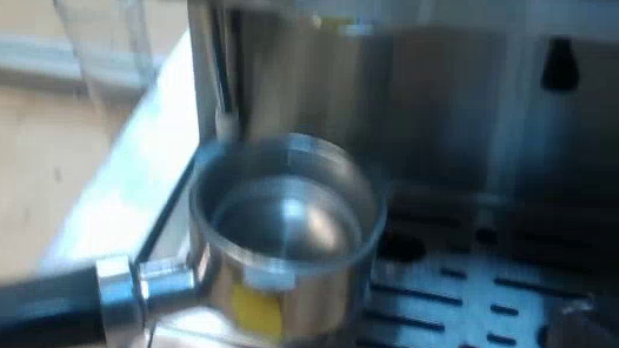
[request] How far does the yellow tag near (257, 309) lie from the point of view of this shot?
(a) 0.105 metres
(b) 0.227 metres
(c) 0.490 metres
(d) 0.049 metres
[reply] b
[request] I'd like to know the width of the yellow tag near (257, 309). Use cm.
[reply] 1.6 centimetres
